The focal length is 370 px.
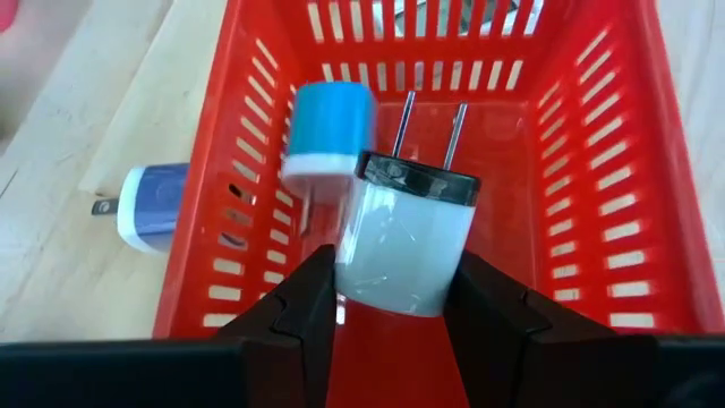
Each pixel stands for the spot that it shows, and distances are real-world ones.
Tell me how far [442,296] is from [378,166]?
1.38 inches

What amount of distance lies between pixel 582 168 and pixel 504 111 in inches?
1.83

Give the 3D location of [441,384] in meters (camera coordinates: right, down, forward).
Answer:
(0.026, 0.060, 0.120)

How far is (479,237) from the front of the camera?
0.132 meters

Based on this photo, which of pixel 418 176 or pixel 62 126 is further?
pixel 62 126

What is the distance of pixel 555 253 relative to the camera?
118mm

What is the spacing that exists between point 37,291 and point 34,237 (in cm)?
2.4

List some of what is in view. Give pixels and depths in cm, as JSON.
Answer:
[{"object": "counter", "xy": [68, 147], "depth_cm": 17.0}, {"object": "red basket", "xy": [634, 170], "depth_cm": 8.5}, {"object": "white plug block", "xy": [404, 245], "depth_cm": 8.5}, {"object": "blue-and-white plug block", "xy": [326, 143], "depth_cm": 11.7}]

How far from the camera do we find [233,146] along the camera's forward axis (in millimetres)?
100

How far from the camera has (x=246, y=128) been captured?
10.6 cm

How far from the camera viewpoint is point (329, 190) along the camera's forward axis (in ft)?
0.419

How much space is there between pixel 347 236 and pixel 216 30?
0.480 feet

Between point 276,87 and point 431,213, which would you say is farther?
point 276,87

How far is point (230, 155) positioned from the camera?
0.320ft

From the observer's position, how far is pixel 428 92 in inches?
5.69

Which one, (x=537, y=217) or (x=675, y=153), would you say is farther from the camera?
(x=537, y=217)

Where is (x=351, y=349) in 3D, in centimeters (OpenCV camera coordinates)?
(-0.3, 5.1, 12.7)

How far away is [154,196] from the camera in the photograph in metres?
0.122
